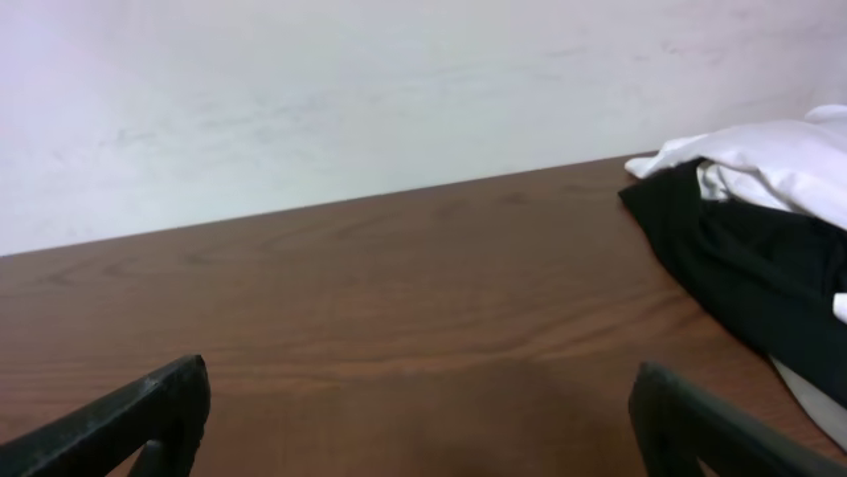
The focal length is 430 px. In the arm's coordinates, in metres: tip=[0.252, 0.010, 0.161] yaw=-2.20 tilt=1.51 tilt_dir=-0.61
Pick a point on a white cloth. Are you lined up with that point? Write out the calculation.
White cloth: pixel (781, 160)
Where the gripper would land if lowered vertically: below the image
Error right in the image ≈ 0.274 m
Error up in the image ≈ 0.263 m
Image right, in the arm's axes = (cos(yaw), sin(yaw)) = (cos(-2.20), sin(-2.20)) = (-0.589, -0.808)
Image up, in the arm's axes = (-sin(yaw), cos(yaw)) = (0.808, -0.589)
Move = error right * image right + error up * image up = 0.274 * (-0.589, -0.808) + 0.263 * (0.808, -0.589) = (0.051, -0.376) m
New position = tip + move = (0.252, 0.010) + (0.051, -0.376) = (0.303, -0.366) m
Length of the move = sqrt(0.051^2 + (-0.376)^2) = 0.379 m
Lined up (within 0.02 m)? 0.379 >= 0.02, so no
